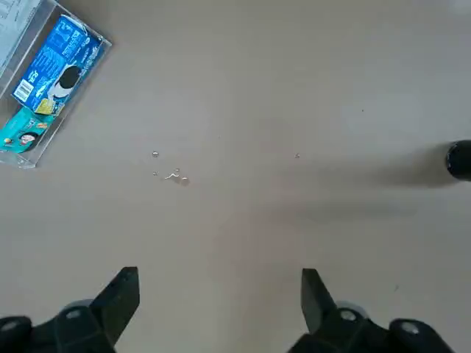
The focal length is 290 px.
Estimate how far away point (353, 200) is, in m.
0.61
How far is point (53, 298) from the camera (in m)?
0.64
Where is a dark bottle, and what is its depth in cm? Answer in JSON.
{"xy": [459, 159], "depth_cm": 56.4}
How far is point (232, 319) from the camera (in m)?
0.65
